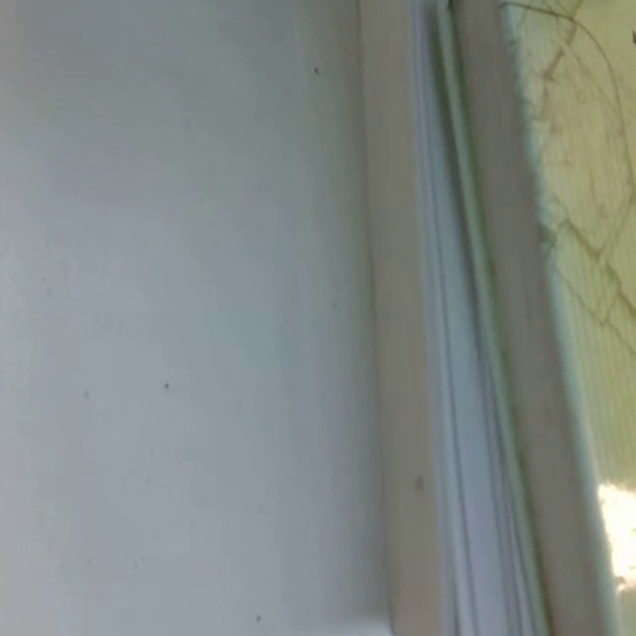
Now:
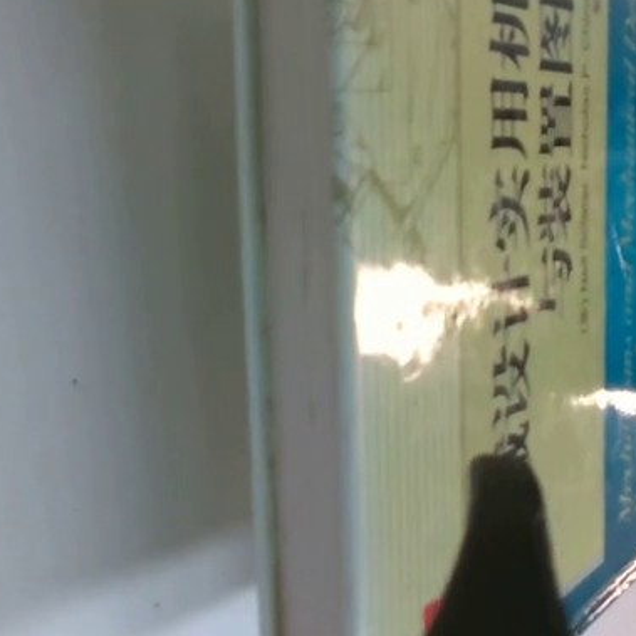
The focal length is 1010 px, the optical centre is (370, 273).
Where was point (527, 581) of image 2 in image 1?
on the gripper
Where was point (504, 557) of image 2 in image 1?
on the gripper
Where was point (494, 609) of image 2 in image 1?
on the gripper
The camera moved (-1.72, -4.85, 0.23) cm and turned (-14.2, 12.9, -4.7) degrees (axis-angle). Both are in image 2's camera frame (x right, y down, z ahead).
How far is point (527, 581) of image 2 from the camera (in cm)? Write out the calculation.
Same point in image 1: it moves with the camera, so can't triangulate
Depth by eye ≈ 8.3 cm
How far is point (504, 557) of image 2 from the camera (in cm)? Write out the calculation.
Same point in image 1: it moves with the camera, so can't triangulate
Depth by eye ≈ 8.6 cm
